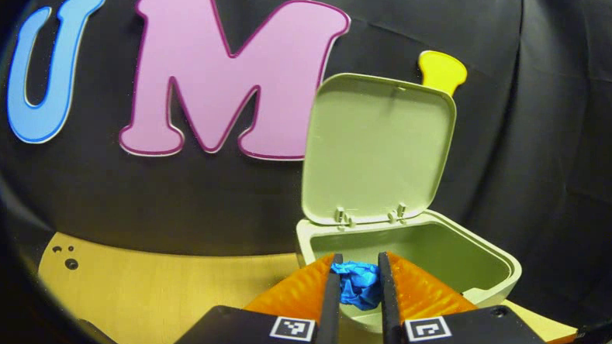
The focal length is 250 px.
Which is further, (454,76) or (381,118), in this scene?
(454,76)

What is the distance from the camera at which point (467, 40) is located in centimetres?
39.8

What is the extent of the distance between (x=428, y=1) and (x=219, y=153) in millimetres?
521

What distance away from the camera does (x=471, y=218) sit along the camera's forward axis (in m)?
0.65

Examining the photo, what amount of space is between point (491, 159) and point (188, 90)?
0.77m

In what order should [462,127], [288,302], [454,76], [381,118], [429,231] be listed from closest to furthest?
[288,302] < [381,118] < [429,231] < [454,76] < [462,127]

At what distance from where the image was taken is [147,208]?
16.10 inches

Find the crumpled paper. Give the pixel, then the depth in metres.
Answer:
[357,282], 0.124 metres

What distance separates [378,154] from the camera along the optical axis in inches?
10.74

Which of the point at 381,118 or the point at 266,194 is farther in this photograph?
the point at 266,194

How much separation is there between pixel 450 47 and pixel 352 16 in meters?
0.24

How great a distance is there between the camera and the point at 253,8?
296 millimetres

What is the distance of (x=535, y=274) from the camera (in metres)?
0.46

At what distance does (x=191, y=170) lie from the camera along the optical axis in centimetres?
39.5

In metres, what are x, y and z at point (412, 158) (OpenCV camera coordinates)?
(0.130, -0.017, 0.284)

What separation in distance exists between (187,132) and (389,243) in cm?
36.0

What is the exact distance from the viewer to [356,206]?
0.30 meters

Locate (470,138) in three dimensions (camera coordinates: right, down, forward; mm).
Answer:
(408, -89, 517)
